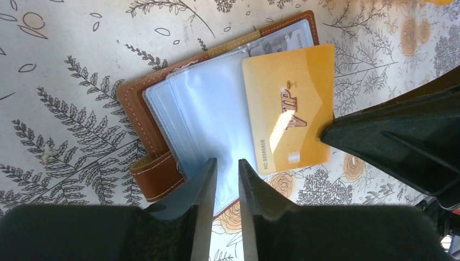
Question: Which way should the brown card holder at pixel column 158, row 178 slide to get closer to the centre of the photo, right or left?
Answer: Right

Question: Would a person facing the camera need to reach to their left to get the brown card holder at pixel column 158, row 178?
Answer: No

